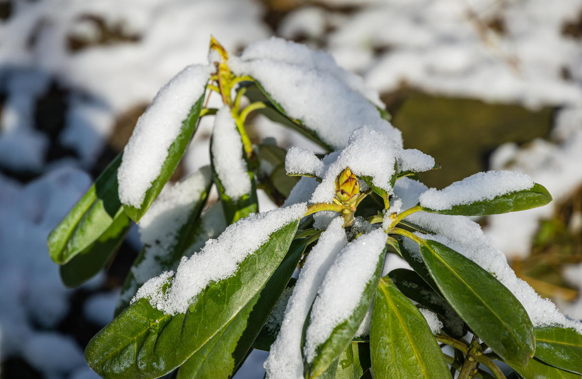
Q1. How wide is the green leaf seen at (188, 330), so I know how far to open the claw?
A1. 37 millimeters

